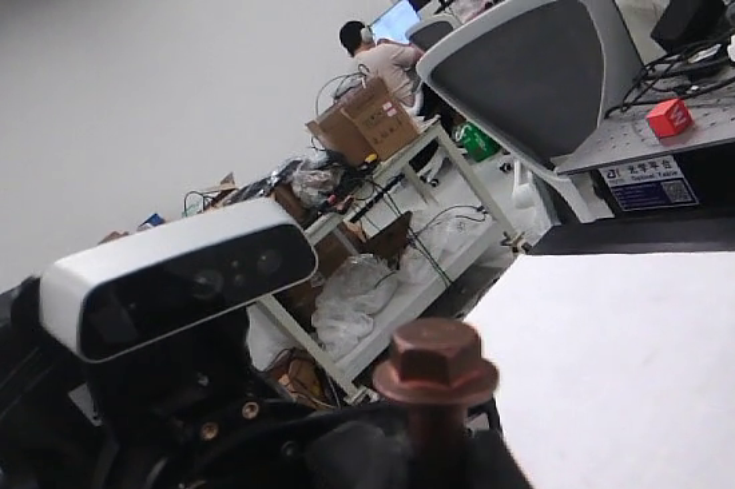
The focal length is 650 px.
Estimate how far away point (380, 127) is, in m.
2.474
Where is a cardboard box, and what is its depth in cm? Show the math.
Pixel: (372, 107)
Edges: (358, 89), (402, 148)
Apparent size = √((402 − 358)² + (148 − 89)²) = 74 px
True size ≈ 26.8 cm
Distance from the camera = focal length × true size / apparent size = 650 × 26.8 / 74 = 235.4 cm
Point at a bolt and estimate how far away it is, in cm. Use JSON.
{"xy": [250, 408], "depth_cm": 20.3}
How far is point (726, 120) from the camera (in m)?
0.669
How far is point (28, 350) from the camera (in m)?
0.203
